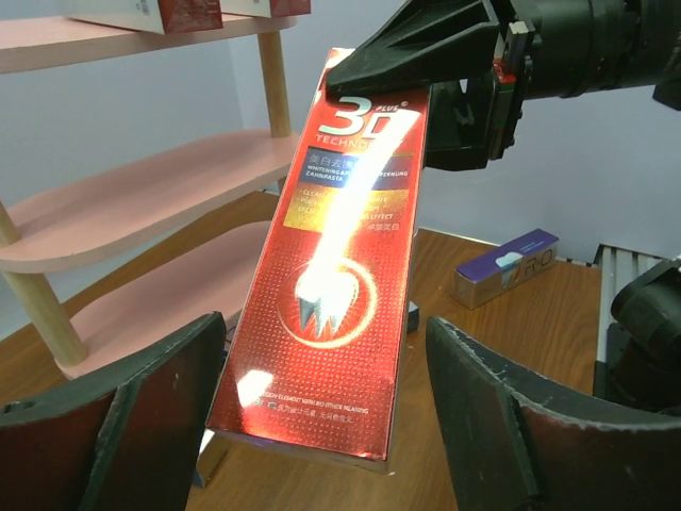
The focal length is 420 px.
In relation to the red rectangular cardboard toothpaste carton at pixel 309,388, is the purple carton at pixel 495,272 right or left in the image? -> right
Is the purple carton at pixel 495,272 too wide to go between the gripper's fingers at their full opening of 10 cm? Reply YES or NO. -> NO
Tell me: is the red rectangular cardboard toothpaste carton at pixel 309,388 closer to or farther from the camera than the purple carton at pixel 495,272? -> closer
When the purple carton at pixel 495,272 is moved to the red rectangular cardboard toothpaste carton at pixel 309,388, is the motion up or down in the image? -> down
